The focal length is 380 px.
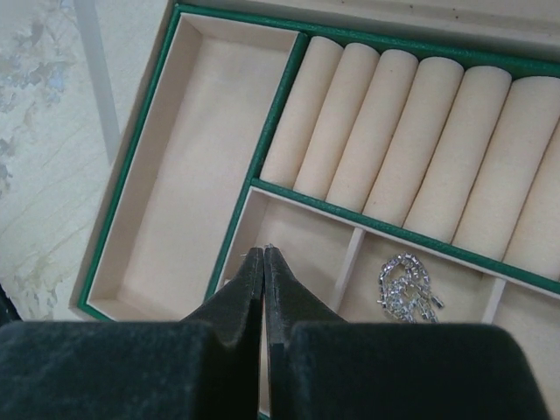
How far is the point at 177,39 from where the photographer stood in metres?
0.18

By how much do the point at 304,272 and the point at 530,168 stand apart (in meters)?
0.09

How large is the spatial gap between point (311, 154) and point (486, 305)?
81mm

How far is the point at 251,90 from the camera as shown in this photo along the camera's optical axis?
0.590ft

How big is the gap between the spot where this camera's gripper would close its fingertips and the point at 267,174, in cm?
3.3

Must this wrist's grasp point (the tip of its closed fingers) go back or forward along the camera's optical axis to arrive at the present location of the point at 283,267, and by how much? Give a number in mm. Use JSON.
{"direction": "back", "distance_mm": 31}

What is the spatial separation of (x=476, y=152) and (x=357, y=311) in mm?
73

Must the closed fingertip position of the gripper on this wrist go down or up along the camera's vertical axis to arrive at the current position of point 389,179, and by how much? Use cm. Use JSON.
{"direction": "up", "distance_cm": 2.9}

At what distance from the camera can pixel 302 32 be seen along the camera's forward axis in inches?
6.13

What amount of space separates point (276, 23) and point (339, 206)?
0.08 m

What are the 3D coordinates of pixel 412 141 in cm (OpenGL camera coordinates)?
(4.8, 2.5, -13.9)

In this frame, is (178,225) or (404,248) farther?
(178,225)

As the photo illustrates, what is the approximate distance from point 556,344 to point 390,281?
0.188 ft

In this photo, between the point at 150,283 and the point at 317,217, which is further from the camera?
the point at 150,283

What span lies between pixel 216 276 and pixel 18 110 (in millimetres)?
255

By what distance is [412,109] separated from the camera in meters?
0.14

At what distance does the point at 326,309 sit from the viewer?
0.283ft

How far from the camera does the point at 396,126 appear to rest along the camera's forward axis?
144mm

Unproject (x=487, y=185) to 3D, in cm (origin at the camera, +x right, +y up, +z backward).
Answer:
(7.0, 0.8, -13.0)

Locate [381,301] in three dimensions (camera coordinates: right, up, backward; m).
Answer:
(0.040, -0.036, -0.149)

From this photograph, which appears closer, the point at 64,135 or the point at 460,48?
the point at 460,48

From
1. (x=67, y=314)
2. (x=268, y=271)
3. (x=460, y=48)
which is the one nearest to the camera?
(x=268, y=271)

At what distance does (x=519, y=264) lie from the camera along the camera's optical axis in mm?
124

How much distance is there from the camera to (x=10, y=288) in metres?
0.28

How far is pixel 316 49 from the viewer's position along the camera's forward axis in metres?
0.15

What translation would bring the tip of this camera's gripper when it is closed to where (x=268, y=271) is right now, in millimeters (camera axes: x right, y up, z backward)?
(3, -1, 35)

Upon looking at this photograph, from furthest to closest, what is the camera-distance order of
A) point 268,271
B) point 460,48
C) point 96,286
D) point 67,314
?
point 67,314 → point 96,286 → point 460,48 → point 268,271
